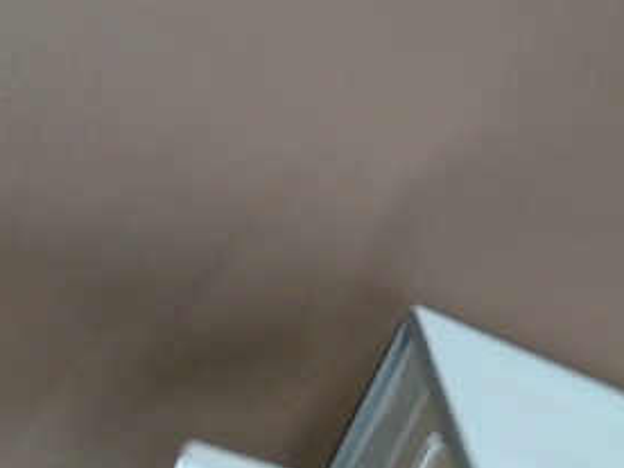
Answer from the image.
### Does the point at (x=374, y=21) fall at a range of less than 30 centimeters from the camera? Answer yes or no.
No.

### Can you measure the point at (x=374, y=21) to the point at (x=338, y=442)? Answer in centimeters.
27.0 centimeters.

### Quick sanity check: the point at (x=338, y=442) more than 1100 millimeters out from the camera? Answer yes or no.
No.

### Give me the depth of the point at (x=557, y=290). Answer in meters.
0.550 meters.

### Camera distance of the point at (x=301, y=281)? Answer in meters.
0.541 meters.

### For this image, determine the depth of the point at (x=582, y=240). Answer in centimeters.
54.1 centimeters.

